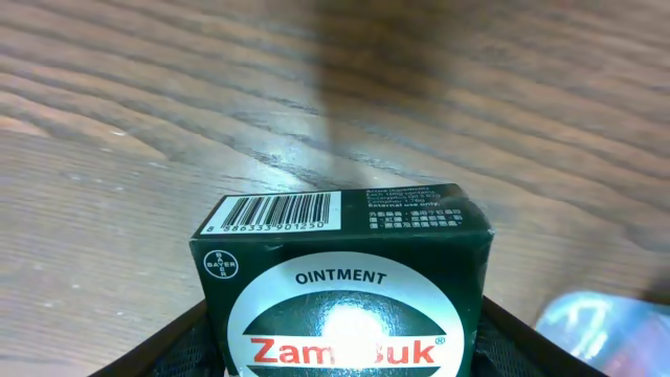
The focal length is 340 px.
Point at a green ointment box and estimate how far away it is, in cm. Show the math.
Position in the image: (340, 283)
Opposite edges: (201, 280), (483, 280)
Size in the image = 483 − 201 = 282 px
Real size ≈ 5.9 cm
Depth = focal length × real size ÷ size in the image = 340 × 5.9 ÷ 282 = 7.1 cm
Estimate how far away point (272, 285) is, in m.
0.071
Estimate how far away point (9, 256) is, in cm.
20.9
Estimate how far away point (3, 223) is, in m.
0.198
